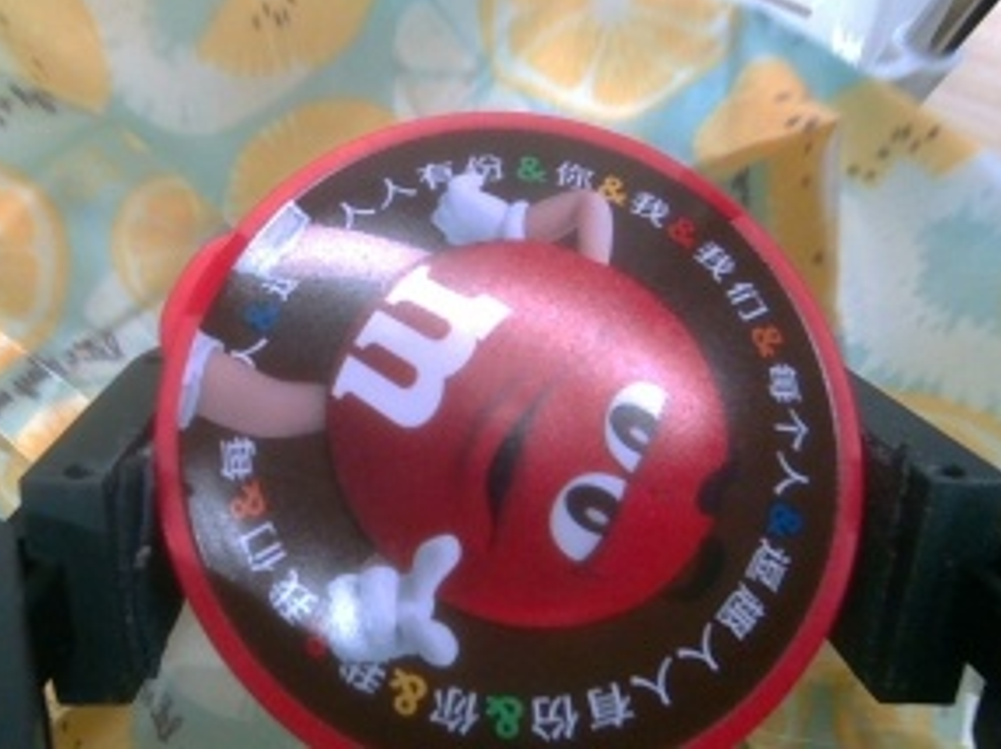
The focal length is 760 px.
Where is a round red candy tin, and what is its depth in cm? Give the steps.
Pixel: (505, 435)
Opposite edges: (159, 430), (855, 430)
Apparent span = 855 - 159 = 696 px
Actual span ≈ 6.7 cm
Depth = focal length × actual span / apparent span = 760 × 6.7 / 696 = 7.3 cm
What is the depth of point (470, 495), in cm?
7.0
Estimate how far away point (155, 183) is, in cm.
15.3
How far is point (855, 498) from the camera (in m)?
0.07
